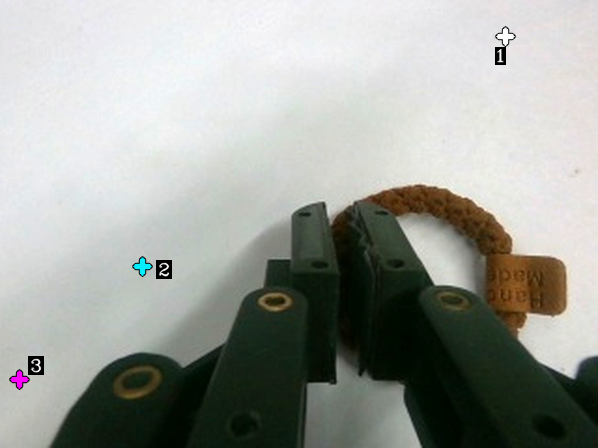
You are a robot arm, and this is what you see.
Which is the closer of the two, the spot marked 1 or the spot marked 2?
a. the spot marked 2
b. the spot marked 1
a
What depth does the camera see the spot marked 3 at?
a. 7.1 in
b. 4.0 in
b
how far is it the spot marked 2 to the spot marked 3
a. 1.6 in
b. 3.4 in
a
